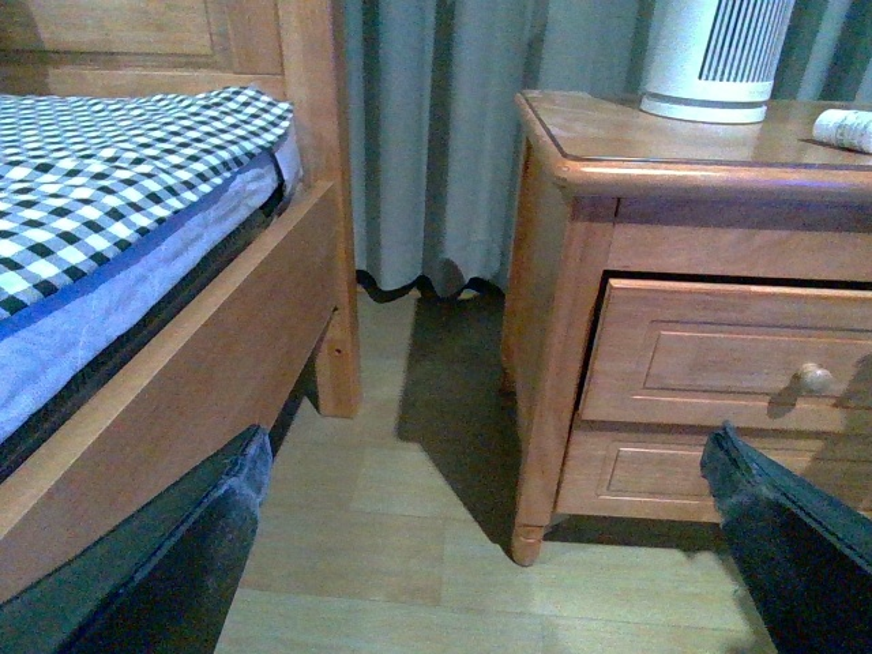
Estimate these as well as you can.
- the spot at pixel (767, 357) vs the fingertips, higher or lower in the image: higher
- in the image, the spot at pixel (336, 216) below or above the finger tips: above
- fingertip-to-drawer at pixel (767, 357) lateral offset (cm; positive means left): -27.3
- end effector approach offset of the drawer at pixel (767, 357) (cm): 30.8
